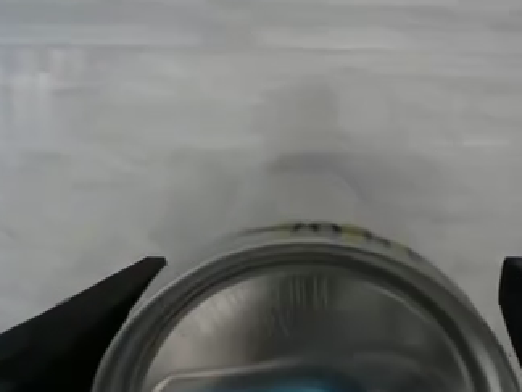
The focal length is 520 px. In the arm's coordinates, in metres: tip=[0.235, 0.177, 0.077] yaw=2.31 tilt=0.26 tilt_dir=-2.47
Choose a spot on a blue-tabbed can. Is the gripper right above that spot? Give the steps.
Blue-tabbed can: at (306, 375)
Spot straight below the gripper: (330, 278)
Gap right in the image ≈ -0.007 m
Gap up in the image ≈ -0.002 m
Image right, in the arm's axes = (cos(yaw), sin(yaw)) = (cos(2.31), sin(2.31)) = (-0.674, 0.739)
Image up, in the arm's axes = (-sin(yaw), cos(yaw)) = (-0.739, -0.674)
Move = gap right · image right + gap up · image up = -0.007 · (-0.674, 0.739) + (-0.002) · (-0.739, -0.674) = (0.006, -0.004) m
New position = tip + move = (0.235, 0.177) + (0.006, -0.004) = (0.241, 0.173) m
Distance to move = √(0.006² + (-0.004)²) = 0.007 m
Lined up (within 0.02 m)? 0.007 < 0.02, so yes
